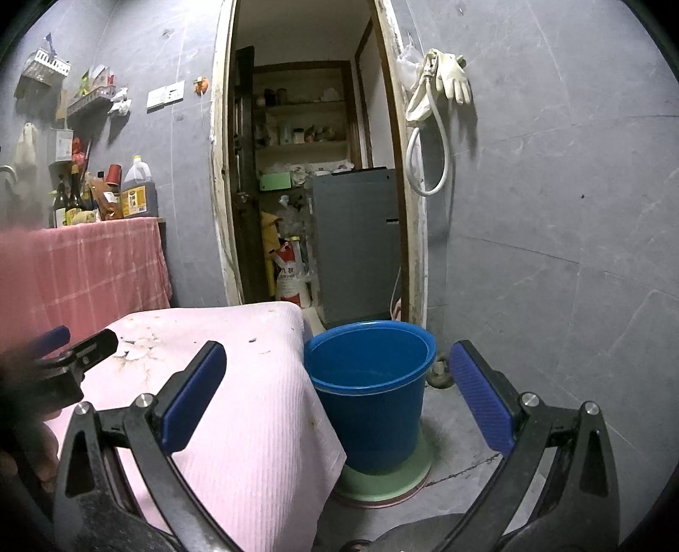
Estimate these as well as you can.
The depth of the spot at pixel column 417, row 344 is 0.513 meters.
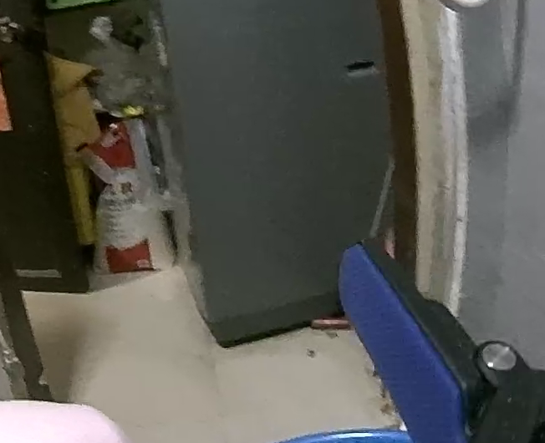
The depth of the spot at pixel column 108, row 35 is 1.463 meters.
